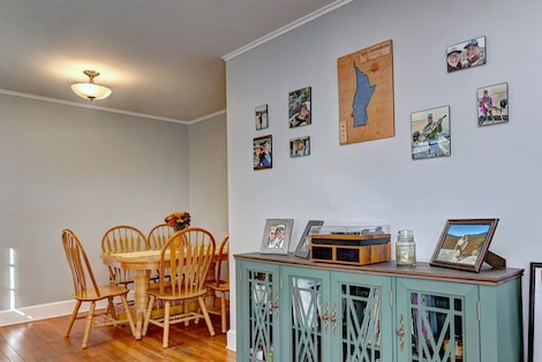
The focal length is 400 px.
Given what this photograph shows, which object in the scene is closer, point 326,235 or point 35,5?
point 326,235

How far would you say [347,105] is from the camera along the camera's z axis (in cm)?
249

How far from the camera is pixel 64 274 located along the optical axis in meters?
4.57

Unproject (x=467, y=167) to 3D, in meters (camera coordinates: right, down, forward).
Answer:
(0.96, -0.06, 1.95)

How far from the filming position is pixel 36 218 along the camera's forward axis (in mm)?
4439

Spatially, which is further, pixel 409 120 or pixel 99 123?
pixel 99 123

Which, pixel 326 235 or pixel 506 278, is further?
pixel 326 235

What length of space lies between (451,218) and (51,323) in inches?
162

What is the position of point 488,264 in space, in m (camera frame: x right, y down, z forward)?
(0.98, 0.38, 1.77)

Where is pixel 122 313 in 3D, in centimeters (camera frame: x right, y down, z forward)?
(-158, 141, 421)

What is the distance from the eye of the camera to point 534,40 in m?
1.78

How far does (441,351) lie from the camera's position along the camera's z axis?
160 centimetres

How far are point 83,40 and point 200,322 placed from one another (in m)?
2.81

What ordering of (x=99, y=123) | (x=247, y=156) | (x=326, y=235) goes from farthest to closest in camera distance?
(x=99, y=123) → (x=247, y=156) → (x=326, y=235)

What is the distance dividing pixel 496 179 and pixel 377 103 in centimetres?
78

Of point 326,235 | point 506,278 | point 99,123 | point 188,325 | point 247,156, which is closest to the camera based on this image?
point 506,278

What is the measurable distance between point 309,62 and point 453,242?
156 centimetres

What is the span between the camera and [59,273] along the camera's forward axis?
4.54 m

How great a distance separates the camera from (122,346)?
11.0 feet

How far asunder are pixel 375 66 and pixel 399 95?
0.82 ft

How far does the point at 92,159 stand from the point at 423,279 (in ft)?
14.3

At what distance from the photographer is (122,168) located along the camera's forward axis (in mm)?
5175

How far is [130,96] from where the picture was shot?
4594 millimetres
